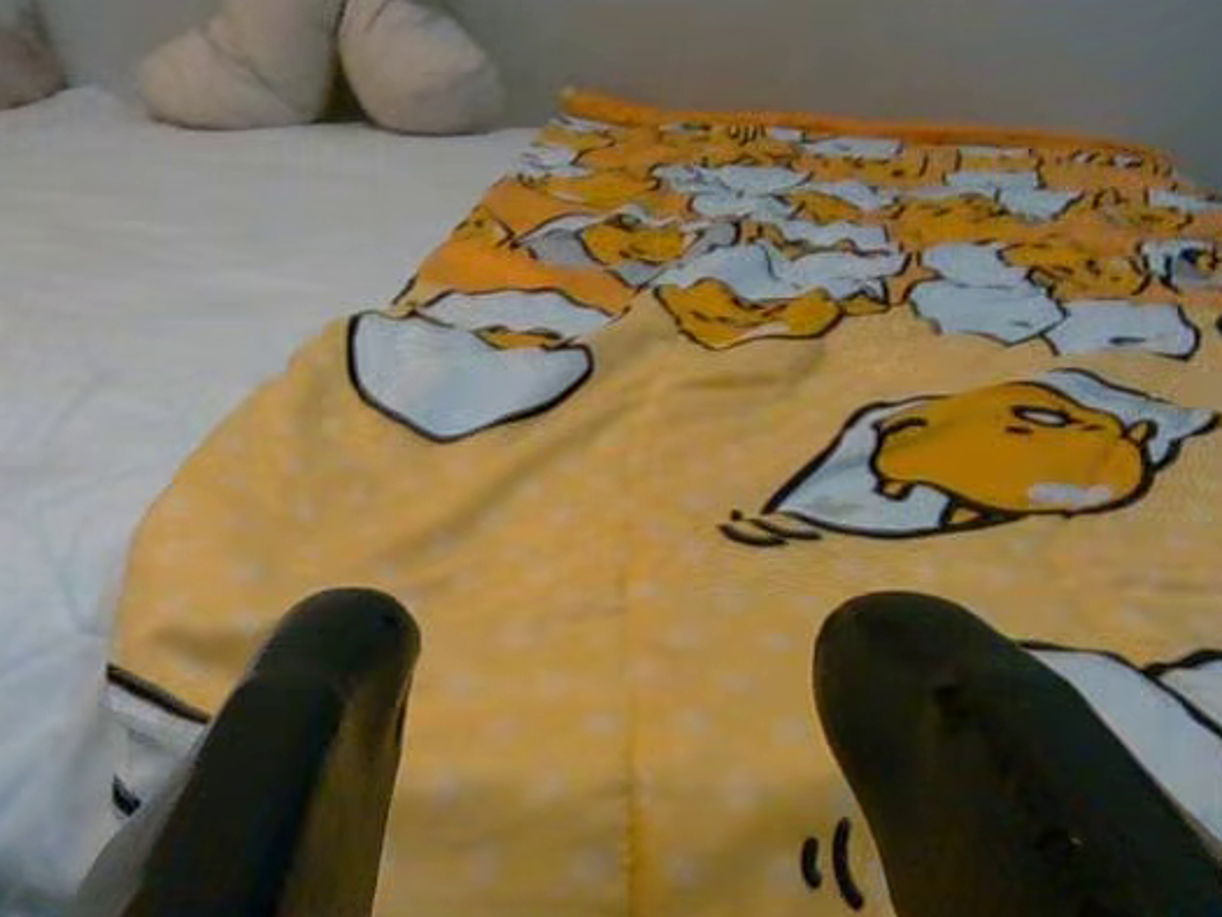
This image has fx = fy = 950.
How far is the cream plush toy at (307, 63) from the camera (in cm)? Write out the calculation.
Actual span ≈ 44.6 cm
Edges: (145, 59), (494, 69)
Span in the image = √((494 − 145)² + (69 − 59)²) = 349 px
Distance from the camera = focal length × actual span ÷ span in the image = 950 × 44.6 ÷ 349 = 121.4 cm
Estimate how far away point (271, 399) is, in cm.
43.9
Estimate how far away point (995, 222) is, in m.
0.853
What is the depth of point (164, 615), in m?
0.325
